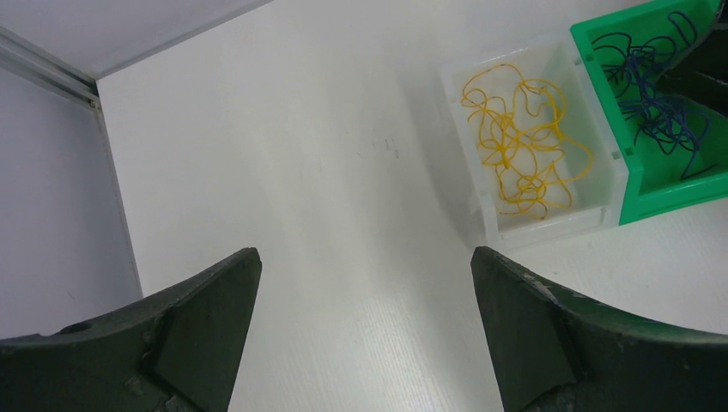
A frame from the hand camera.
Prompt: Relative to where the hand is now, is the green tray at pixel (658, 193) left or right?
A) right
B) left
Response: A

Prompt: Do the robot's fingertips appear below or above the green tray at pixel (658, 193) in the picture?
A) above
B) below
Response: B

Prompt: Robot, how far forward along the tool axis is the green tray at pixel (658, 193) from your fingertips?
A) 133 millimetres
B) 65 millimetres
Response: A

